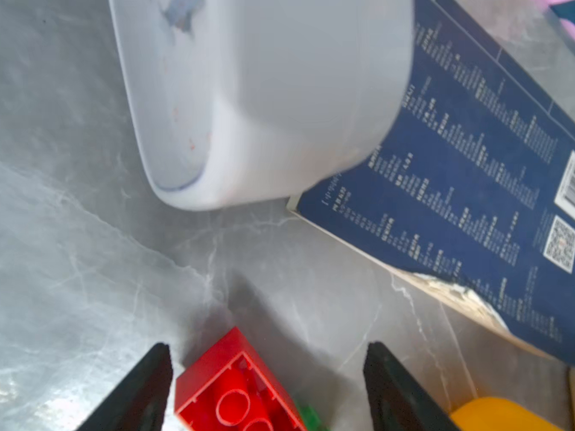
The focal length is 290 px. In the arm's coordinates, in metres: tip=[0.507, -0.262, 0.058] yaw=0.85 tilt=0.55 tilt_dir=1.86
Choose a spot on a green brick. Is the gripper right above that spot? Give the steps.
Green brick: pixel (316, 429)
Where the gripper would land: (245, 313)
Gap right in the image ≈ 0.029 m
Gap up in the image ≈ -0.047 m
Image right, in the arm's axes = (cos(yaw), sin(yaw)) = (cos(0.85), sin(0.85)) = (0.660, 0.751)
Image up, in the arm's axes = (-sin(yaw), cos(yaw)) = (-0.751, 0.660)
Move = gap right × image right + gap up × image up = 0.029 × (0.660, 0.751) + (-0.047) × (-0.751, 0.660) = (0.054, -0.009) m
Target = tip + move = (0.507, -0.262) + (0.054, -0.009) = (0.561, -0.271) m
Distance to move = √(0.054² + (-0.009)²) = 0.055 m
Lined up (within 0.02 m)? 0.055 ≥ 0.02, so no
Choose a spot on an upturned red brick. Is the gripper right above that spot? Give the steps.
Upturned red brick: pixel (241, 399)
Where the gripper would land: (245, 313)
Gap right in the image ≈ -0.005 m
Gap up in the image ≈ -0.024 m
Image right, in the arm's axes = (cos(yaw), sin(yaw)) = (cos(0.85), sin(0.85)) = (0.660, 0.751)
Image up, in the arm's axes = (-sin(yaw), cos(yaw)) = (-0.751, 0.660)
Move = gap right × image right + gap up × image up = -0.005 × (0.660, 0.751) + (-0.024) × (-0.751, 0.660) = (0.015, -0.020) m
Target = tip + move = (0.507, -0.262) + (0.015, -0.020) = (0.522, -0.282) m
Distance to move = √(0.015² + (-0.020)²) = 0.025 m
Lined up (within 0.02 m)? 0.025 ≥ 0.02, so no
